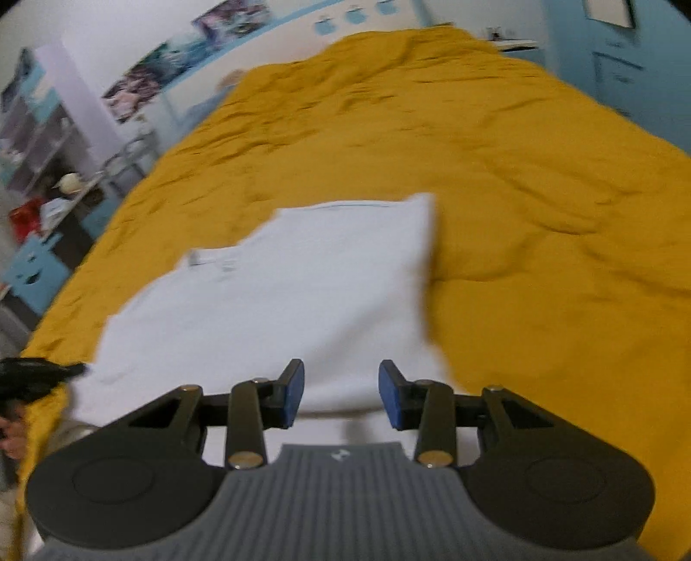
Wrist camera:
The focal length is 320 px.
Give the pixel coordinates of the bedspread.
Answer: (540, 216)
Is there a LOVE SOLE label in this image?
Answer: Nope.
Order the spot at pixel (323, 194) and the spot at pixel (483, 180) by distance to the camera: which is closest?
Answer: spot at pixel (483, 180)
